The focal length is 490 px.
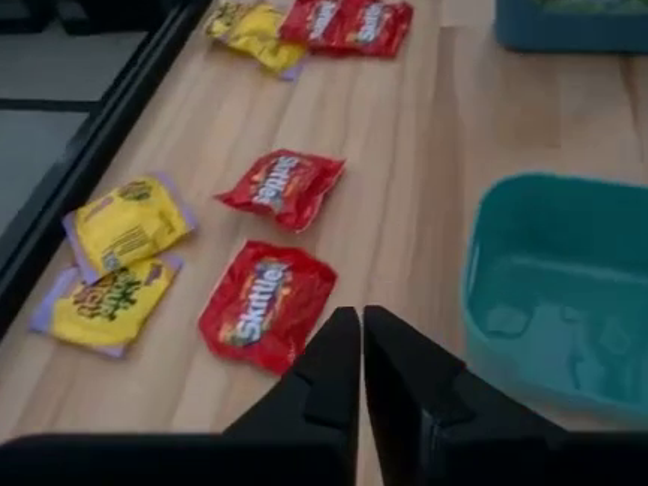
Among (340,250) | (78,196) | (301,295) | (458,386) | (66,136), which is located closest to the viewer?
(458,386)

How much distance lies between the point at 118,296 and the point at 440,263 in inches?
7.78

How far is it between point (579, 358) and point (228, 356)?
183 mm

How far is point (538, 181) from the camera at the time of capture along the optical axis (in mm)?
247

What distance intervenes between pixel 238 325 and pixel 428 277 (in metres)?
0.114

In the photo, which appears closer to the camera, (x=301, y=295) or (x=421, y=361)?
(x=421, y=361)

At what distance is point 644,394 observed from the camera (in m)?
0.231

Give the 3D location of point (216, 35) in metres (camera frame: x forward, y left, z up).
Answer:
(0.453, 0.102, 0.196)

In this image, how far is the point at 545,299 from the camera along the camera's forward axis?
10.52 inches

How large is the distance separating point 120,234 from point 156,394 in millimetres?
112

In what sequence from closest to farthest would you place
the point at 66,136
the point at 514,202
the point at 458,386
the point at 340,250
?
the point at 458,386 < the point at 514,202 < the point at 340,250 < the point at 66,136

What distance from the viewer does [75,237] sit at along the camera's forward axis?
1.074ft

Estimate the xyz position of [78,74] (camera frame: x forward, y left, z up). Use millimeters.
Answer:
(2036, 1053, 725)

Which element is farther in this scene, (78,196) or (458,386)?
(78,196)

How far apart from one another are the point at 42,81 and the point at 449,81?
2.185m

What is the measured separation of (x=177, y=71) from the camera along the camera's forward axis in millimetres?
452

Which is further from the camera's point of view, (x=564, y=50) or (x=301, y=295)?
(x=564, y=50)

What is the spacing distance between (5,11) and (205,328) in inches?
107.42

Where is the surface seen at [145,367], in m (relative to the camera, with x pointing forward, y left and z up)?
(0.275, 0.103, -0.071)

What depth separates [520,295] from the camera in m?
0.271

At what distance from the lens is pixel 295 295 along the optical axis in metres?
0.279

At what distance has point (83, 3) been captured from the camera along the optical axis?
7.007 ft

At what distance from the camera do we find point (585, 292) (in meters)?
0.267
